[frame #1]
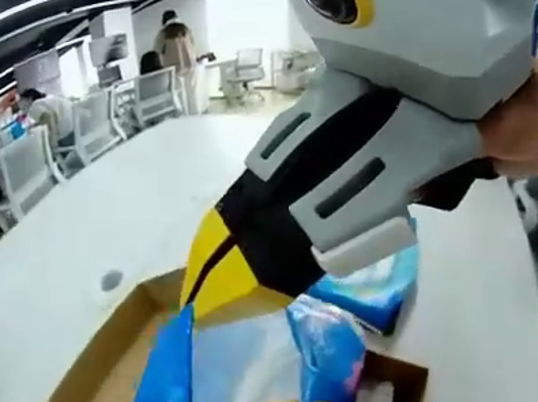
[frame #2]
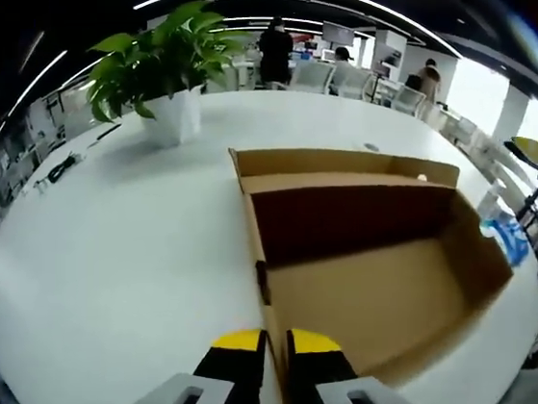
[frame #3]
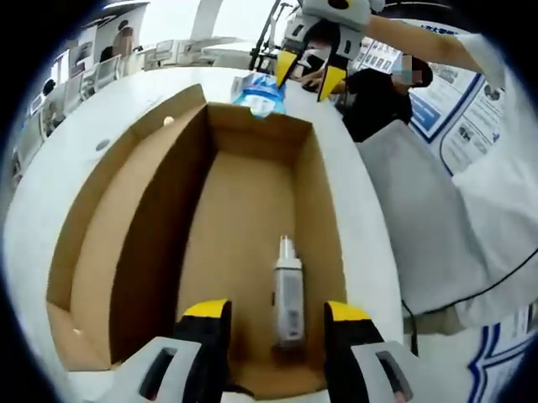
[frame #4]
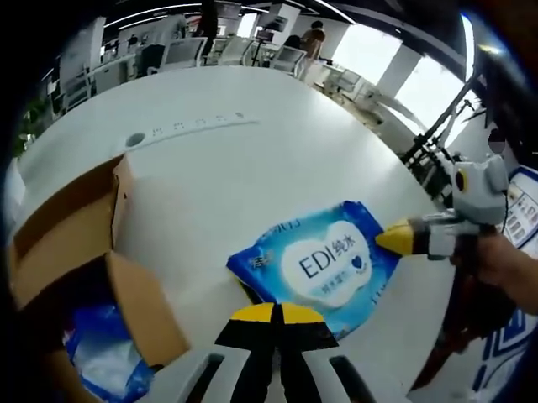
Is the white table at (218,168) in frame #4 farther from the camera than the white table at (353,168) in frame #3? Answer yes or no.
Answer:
No.
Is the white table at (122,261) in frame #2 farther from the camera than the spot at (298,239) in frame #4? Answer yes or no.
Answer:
Yes.
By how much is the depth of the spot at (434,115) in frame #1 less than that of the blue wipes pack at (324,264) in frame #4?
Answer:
2.9 inches.
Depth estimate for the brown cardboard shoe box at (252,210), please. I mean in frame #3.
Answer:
Approx. 9.0 inches.
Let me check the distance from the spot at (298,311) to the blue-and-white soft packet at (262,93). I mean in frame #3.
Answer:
Approx. 18.3 inches.
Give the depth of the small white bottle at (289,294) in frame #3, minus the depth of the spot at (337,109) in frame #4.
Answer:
-15.1 inches.
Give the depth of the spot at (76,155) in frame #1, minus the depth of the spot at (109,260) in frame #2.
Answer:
67.9 inches.
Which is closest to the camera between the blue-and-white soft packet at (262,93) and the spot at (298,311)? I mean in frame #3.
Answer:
The spot at (298,311).
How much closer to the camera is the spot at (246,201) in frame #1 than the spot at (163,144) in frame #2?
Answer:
12.3 inches.
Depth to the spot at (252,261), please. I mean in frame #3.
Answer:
Approx. 7.6 inches.
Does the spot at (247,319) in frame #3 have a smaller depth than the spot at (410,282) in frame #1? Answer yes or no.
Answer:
Yes.
